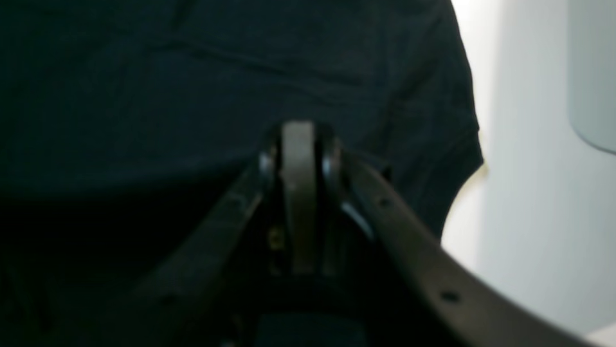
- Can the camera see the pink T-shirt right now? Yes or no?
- no
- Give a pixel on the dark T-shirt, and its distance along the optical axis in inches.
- (157, 71), 9.9 inches
